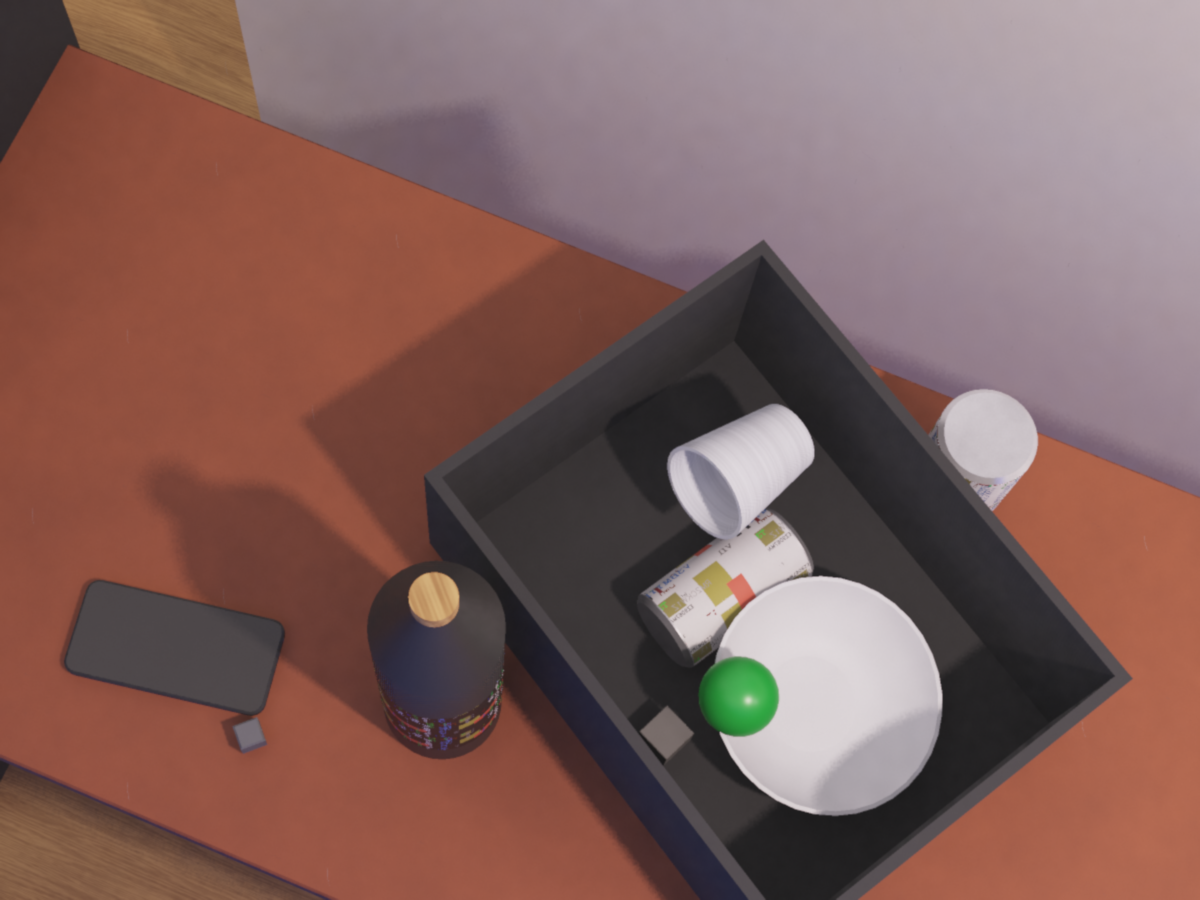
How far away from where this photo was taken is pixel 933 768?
1511mm

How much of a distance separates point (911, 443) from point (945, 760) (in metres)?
0.26

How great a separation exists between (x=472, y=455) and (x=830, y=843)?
39.6 cm

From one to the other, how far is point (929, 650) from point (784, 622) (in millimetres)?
108

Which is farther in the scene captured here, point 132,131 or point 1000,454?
point 132,131

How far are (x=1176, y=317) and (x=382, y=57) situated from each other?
2.711 ft

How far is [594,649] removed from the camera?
60.04 inches

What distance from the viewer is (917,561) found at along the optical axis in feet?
5.11

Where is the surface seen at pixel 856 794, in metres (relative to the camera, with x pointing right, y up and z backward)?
(0.186, -0.250, -1.474)

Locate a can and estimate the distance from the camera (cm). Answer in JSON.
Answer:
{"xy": [987, 441], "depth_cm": 148.1}

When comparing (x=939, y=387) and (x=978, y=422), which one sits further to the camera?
(x=939, y=387)

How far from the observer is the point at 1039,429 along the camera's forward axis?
7.384 ft

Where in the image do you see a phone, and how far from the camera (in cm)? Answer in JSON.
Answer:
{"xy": [175, 647], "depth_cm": 150.2}

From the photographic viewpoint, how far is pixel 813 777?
148.9 cm

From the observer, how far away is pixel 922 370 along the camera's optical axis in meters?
2.23

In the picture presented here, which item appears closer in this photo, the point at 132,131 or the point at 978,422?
the point at 978,422

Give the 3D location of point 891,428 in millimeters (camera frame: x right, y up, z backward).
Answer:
(207, 15, -1442)

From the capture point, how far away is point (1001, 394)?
1495 millimetres

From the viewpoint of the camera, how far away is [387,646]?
1.26 m
